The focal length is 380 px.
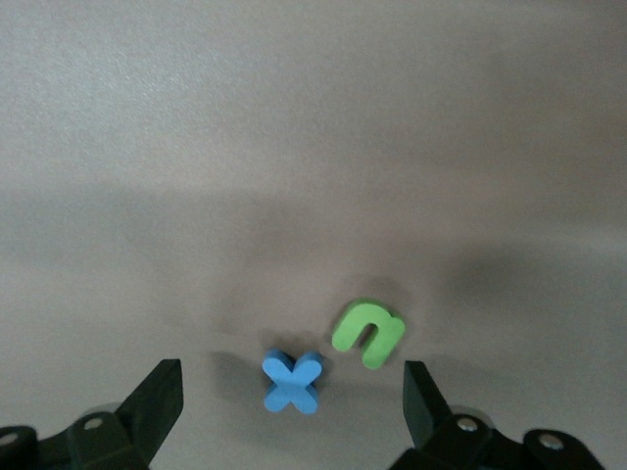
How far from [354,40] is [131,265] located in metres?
0.127

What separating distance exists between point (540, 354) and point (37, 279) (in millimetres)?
215

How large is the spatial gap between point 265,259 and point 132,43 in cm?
9.8

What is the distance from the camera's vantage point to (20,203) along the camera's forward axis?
156mm

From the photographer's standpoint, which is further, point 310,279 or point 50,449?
point 310,279

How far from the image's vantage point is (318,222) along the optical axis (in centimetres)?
15.2

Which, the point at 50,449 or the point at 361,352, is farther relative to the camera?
the point at 361,352

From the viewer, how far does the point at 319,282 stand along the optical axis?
0.511 feet

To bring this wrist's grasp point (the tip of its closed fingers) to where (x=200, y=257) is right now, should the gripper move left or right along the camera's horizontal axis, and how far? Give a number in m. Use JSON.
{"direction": "left", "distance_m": 0.038}

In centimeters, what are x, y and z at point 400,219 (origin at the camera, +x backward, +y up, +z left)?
(-15.1, 0.8, -3.3)

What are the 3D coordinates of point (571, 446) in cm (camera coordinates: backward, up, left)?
(-9.4, -5.2, -6.3)

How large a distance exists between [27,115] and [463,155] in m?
0.173

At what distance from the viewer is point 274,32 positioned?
14.2 centimetres

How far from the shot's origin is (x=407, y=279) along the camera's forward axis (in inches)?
6.08

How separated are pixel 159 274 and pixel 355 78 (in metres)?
0.112

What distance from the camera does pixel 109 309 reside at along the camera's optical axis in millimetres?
162

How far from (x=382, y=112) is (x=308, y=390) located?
114 mm

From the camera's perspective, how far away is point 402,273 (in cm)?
15.4

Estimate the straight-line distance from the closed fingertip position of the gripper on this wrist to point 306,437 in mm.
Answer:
26

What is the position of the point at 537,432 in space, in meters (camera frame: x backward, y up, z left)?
(-0.101, -0.052, -0.059)

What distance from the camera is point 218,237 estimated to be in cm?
15.5

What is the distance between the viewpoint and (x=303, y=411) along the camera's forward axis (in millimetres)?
155

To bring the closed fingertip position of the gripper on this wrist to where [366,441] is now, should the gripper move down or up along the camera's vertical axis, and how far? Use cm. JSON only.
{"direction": "down", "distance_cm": 2.7}

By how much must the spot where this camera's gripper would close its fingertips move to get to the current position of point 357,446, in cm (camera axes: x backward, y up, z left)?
(-0.2, -2.9, -2.8)

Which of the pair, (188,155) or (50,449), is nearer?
(50,449)
